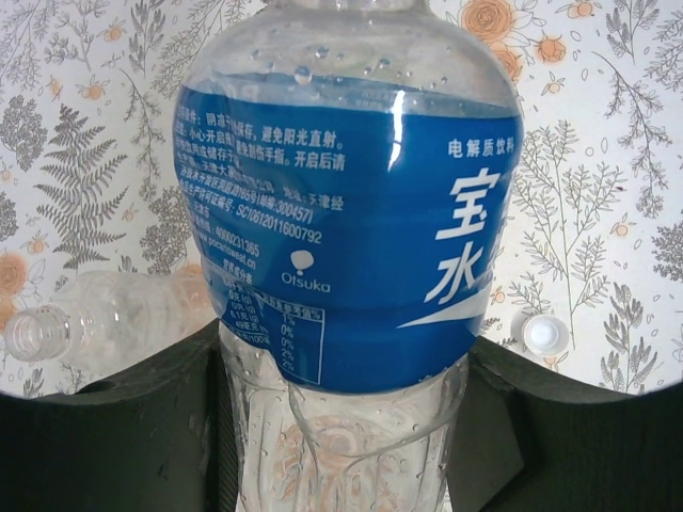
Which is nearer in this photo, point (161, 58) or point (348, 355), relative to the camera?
point (348, 355)

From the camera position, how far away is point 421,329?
66 millimetres

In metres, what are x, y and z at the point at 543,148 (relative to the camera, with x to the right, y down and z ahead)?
(0.157, -0.082, 0.316)

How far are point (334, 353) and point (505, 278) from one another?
28.2cm

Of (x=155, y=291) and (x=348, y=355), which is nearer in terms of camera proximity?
(x=348, y=355)

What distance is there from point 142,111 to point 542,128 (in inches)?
13.50

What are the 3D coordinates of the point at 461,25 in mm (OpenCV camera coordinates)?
(99, -185, 331)

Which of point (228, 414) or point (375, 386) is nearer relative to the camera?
point (375, 386)

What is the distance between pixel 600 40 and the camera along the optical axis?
31.2cm

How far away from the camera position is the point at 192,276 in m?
0.362

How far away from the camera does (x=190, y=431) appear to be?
3.34 inches

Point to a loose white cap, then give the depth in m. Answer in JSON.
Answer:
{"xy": [545, 336], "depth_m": 0.308}

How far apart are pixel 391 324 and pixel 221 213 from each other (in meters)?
0.032

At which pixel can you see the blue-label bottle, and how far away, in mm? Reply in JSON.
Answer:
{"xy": [352, 213], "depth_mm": 55}

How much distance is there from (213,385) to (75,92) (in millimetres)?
414

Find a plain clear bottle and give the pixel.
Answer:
(101, 320)

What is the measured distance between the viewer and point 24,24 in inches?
16.11

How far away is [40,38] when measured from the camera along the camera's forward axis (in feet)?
1.328

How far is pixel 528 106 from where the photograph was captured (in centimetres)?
31.9

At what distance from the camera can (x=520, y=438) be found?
0.064m
